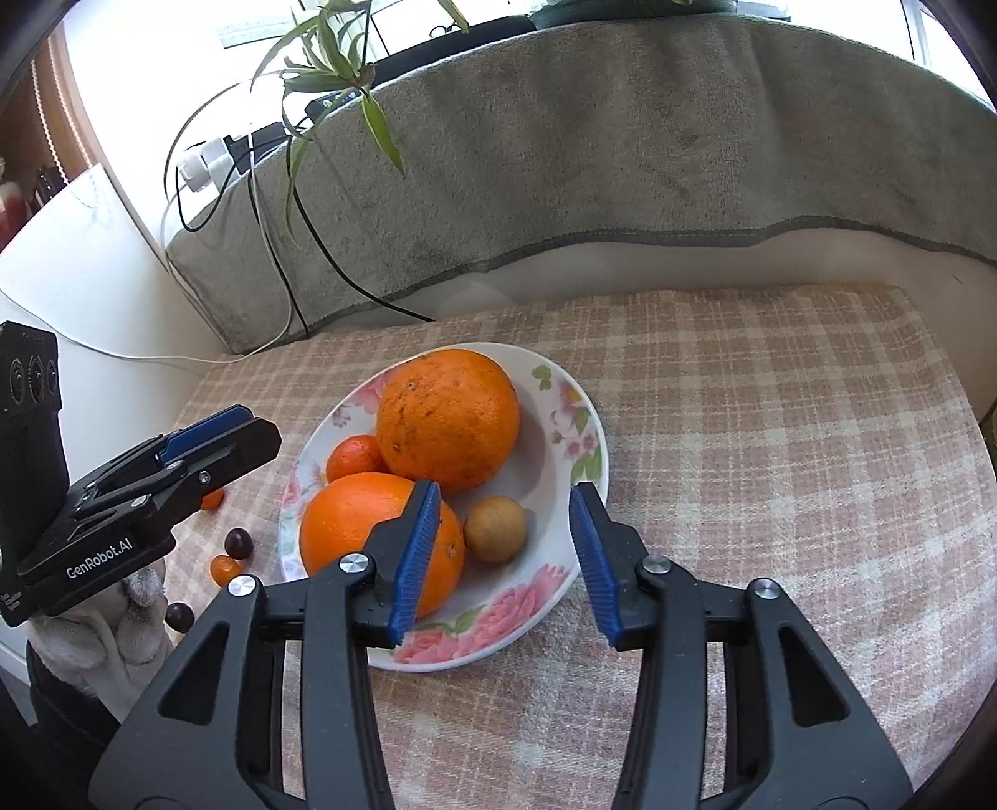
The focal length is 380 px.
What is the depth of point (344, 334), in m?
0.368
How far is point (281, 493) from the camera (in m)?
0.247
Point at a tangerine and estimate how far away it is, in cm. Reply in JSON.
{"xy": [448, 412], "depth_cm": 15.6}
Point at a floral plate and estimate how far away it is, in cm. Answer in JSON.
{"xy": [496, 603], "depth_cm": 13.5}
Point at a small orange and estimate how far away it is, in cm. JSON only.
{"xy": [341, 516], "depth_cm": 13.0}
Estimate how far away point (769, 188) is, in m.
0.163
